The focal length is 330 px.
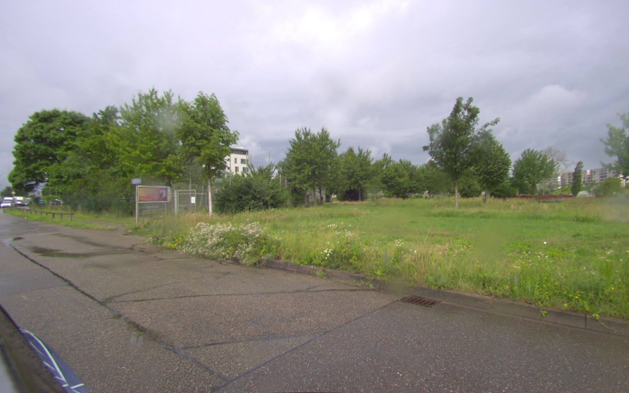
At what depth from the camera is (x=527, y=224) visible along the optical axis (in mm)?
14364

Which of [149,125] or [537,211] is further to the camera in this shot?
[149,125]

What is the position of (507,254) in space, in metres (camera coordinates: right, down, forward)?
(4.23, 1.24, 6.97)

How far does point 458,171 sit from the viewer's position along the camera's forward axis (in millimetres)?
28343

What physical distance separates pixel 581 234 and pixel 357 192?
4857 centimetres

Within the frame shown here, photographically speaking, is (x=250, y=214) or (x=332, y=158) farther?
(x=332, y=158)

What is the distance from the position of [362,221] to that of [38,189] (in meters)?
50.3

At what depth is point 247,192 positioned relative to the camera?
2003 centimetres

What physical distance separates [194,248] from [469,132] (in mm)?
24099

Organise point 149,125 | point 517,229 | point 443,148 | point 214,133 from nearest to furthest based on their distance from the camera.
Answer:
point 517,229 → point 214,133 → point 149,125 → point 443,148

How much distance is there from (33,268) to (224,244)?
4082mm

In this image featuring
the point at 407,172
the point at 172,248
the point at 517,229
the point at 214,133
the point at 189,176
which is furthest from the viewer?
the point at 407,172

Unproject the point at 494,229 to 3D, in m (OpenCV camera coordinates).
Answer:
(7.00, 1.26, 12.36)

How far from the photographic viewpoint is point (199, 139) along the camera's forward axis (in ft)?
59.6

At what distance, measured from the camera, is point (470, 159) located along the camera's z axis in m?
26.8

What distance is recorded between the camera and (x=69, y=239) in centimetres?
1258

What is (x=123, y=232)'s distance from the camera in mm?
14975

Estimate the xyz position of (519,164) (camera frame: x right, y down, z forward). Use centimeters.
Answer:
(2977, -425, 4636)

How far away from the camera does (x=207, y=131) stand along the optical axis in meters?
17.2

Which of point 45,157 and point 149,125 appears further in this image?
point 45,157

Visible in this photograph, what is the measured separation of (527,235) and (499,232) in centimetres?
78

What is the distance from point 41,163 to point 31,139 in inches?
128

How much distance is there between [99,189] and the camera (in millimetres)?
29764
